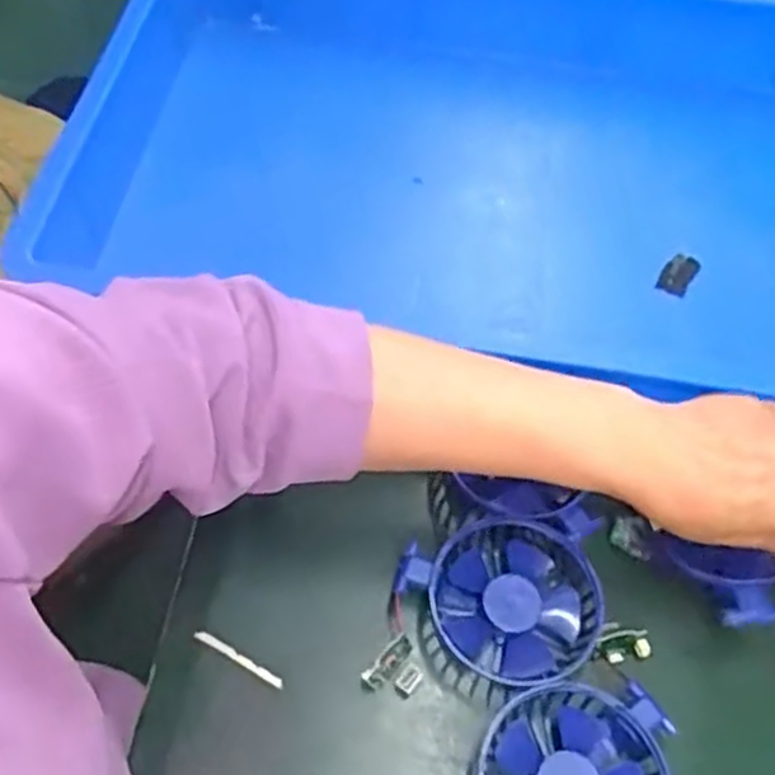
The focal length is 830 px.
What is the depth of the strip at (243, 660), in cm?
44.4
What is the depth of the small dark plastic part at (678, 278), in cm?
57.3
